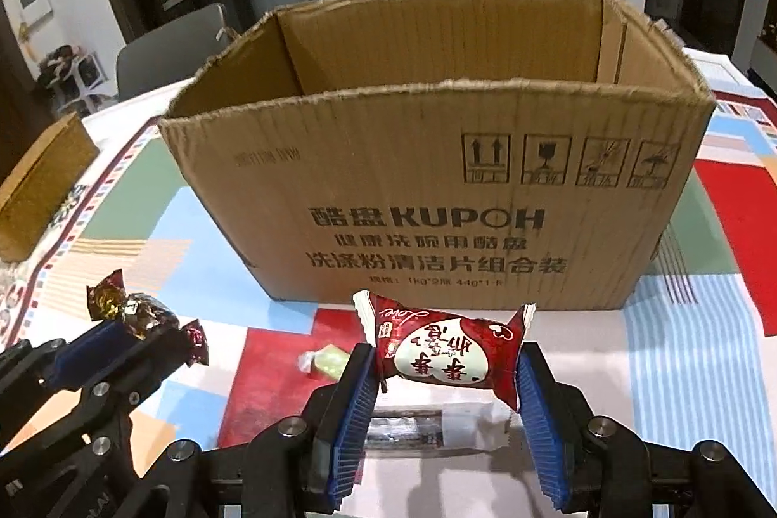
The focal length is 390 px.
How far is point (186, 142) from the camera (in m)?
0.137
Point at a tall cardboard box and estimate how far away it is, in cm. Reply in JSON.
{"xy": [473, 143], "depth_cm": 13.1}
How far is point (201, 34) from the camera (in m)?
0.610
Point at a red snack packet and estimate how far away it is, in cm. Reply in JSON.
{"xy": [420, 343], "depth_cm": 11.1}
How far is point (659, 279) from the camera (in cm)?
23.4
